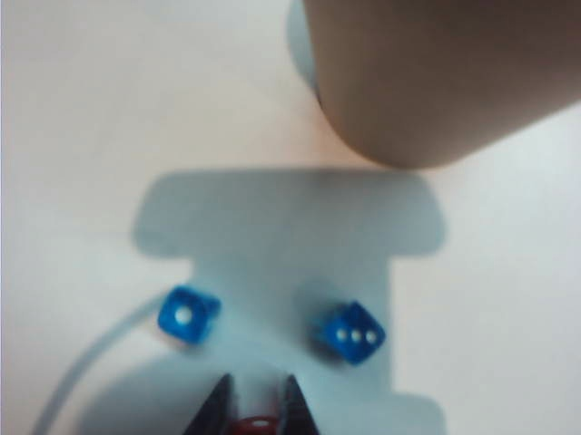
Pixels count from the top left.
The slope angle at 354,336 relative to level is 6 deg.
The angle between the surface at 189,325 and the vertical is 76 deg.
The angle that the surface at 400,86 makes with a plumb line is 7 deg.
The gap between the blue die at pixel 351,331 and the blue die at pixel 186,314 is 2.6 cm.
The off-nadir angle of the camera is 9 deg.
